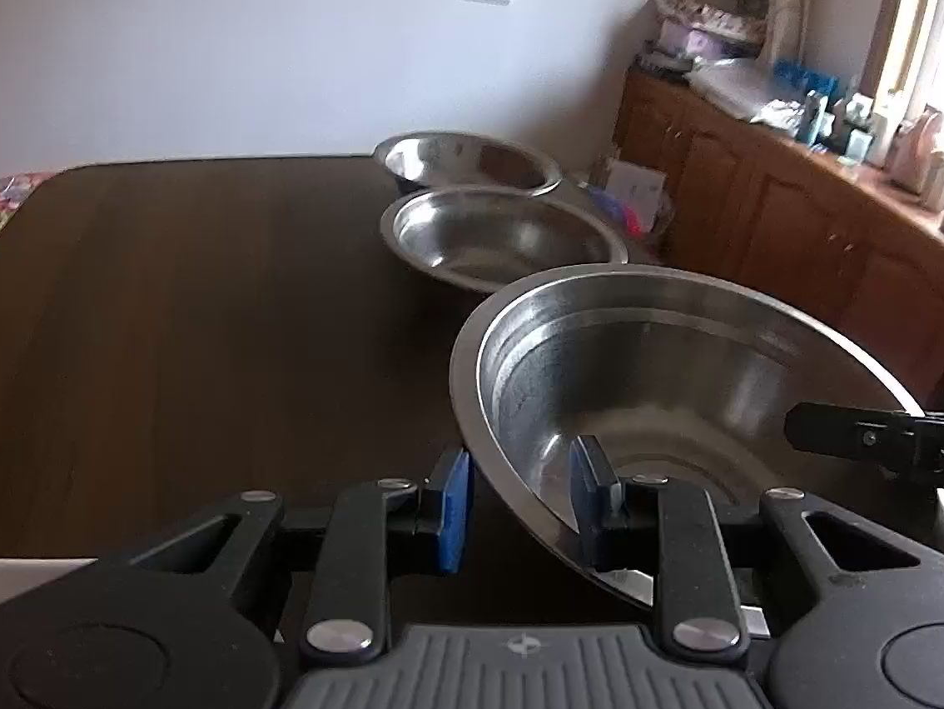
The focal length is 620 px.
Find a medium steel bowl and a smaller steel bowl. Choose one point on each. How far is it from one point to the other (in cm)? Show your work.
Medium steel bowl: at (680, 370), depth ≈ 23.6 cm
Smaller steel bowl: at (421, 159), depth ≈ 44.5 cm
Gap across the image ≈ 19.3 cm
Depth gap = 44.5 - 23.6 = 20.9 cm
Straight-line distance = sqrt(gap across the image^2 + depth gap^2) = sqrt(19.3^2 + 20.9^2) = 28.4 cm
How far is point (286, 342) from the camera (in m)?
0.279
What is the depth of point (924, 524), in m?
0.149
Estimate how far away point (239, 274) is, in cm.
32.3
